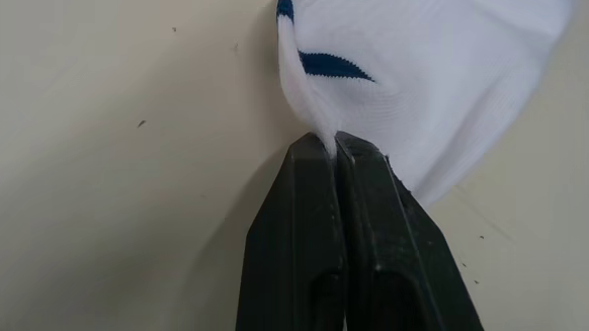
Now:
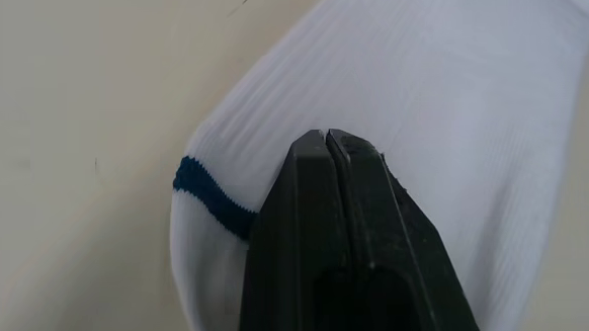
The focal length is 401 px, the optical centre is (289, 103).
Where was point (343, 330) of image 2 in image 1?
on the gripper
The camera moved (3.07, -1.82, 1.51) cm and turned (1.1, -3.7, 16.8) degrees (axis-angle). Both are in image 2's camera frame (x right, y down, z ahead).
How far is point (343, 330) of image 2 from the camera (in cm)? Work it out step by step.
In image 1: it moves with the camera, so can't triangulate
Depth by eye ≈ 5.9 cm
